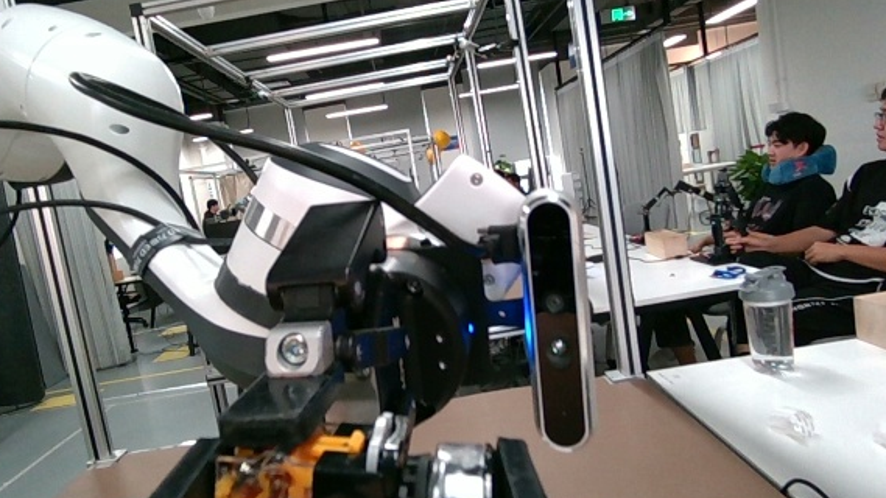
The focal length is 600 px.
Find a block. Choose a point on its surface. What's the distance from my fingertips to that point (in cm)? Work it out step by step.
Where the fingertips would meet: pixel (364, 466), depth ≈ 16.4 cm
Block: pixel (872, 307), depth ≈ 119.0 cm
Forward = object depth - fingertip depth = 119.0 - 16.4 = 102.6 cm
Right of the fingertips ≈ 94.6 cm
Down from the fingertips ≈ 6.1 cm
Total distance = √(forward² + right² + down²) = √(102.6² + 94.6² + 6.1²) = 139.7 cm
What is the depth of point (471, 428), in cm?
114.6
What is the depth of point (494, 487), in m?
0.136
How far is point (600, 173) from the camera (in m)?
1.204
